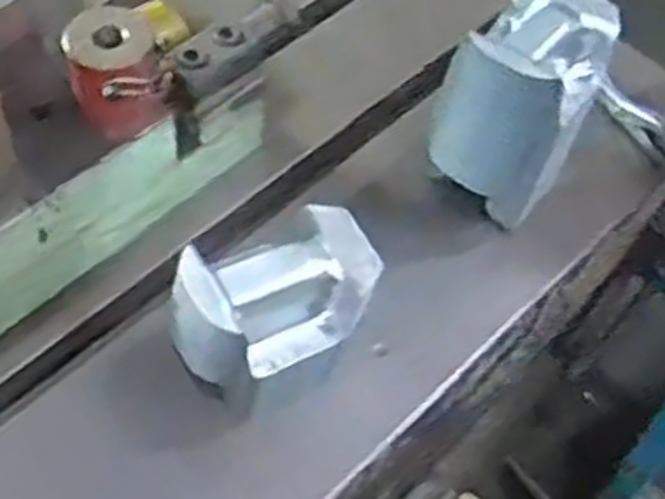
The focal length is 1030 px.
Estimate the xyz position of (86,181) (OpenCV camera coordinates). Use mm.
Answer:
(-148, -41, 613)

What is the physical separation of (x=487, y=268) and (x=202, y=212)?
8.13 inches

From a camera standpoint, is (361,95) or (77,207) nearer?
(77,207)

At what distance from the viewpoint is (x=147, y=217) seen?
26.93 inches

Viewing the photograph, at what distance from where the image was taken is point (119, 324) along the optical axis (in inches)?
28.09

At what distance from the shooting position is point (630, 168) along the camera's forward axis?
78.5 centimetres

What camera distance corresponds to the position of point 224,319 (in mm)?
564

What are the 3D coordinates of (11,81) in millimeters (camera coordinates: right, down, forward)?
(-191, -100, 604)

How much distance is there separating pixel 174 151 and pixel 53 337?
14.8 cm

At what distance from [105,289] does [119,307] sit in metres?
0.018

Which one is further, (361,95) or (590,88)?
(361,95)

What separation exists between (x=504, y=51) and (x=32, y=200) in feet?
0.975

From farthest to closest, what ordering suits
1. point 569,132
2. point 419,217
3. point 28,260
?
point 419,217
point 569,132
point 28,260

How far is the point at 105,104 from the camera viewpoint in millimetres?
574

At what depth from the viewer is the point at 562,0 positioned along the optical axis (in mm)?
687

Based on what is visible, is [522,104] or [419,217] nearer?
[522,104]

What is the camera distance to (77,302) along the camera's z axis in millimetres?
688

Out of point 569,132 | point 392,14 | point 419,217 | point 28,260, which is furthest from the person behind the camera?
point 392,14

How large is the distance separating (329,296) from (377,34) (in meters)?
0.312

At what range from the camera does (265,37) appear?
2.195ft

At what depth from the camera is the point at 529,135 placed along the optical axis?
656 mm

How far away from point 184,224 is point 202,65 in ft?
0.454

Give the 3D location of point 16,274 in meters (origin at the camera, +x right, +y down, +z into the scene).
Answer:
(-0.190, 0.015, 0.612)
